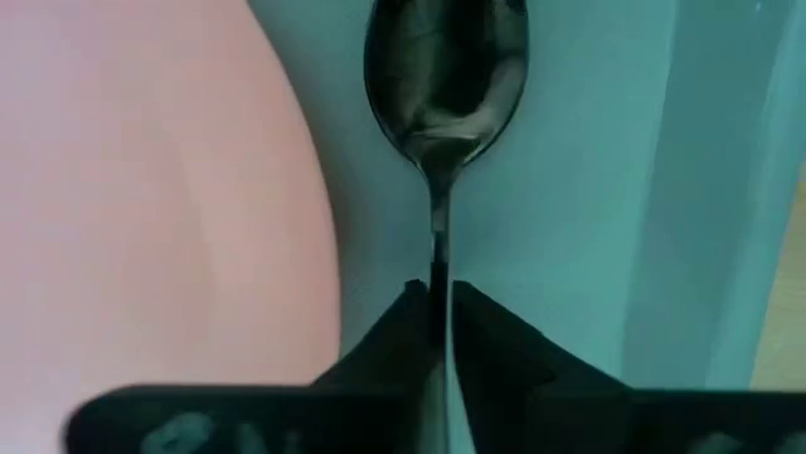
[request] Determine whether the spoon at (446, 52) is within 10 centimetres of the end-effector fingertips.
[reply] yes
